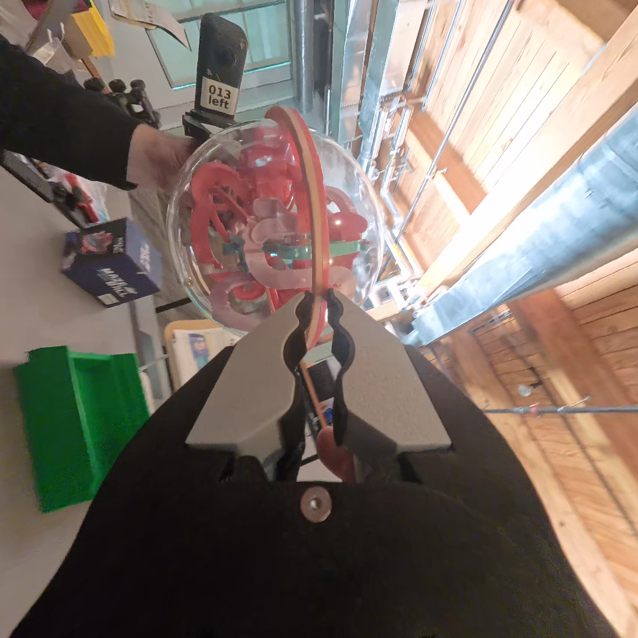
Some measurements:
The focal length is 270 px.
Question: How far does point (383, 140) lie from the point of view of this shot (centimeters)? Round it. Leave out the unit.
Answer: 341

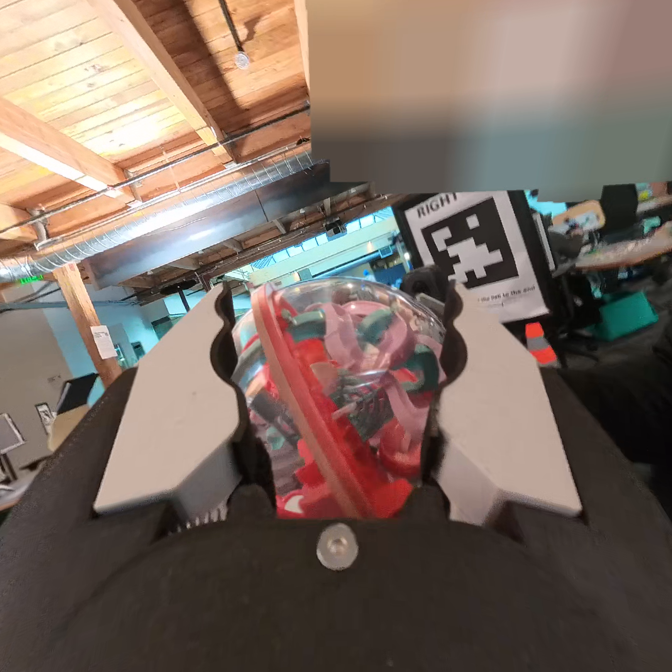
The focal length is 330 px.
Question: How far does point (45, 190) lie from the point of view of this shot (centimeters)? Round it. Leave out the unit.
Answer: 370

